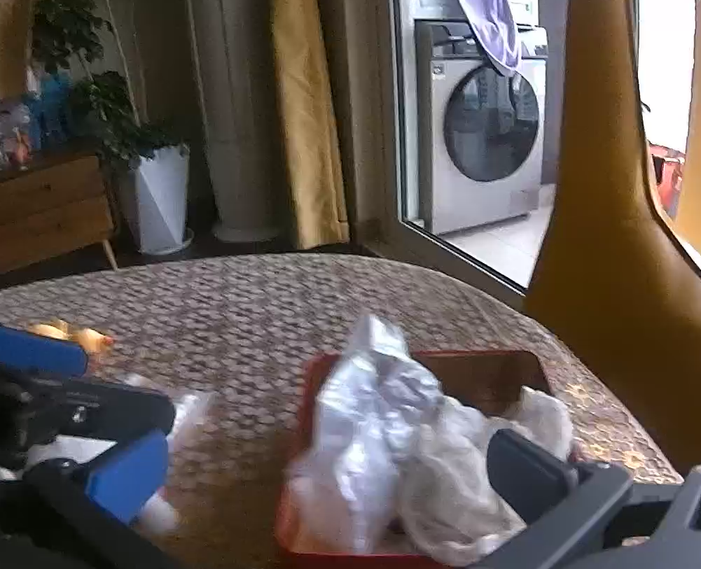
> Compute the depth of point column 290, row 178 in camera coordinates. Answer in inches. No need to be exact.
66 inches
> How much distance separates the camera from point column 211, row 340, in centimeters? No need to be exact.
52 centimeters
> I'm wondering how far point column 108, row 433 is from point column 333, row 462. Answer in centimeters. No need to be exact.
14 centimeters
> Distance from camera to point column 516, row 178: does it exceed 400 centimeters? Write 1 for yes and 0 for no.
0
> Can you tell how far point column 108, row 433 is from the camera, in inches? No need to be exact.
6 inches
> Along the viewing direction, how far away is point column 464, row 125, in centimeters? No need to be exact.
180 centimeters
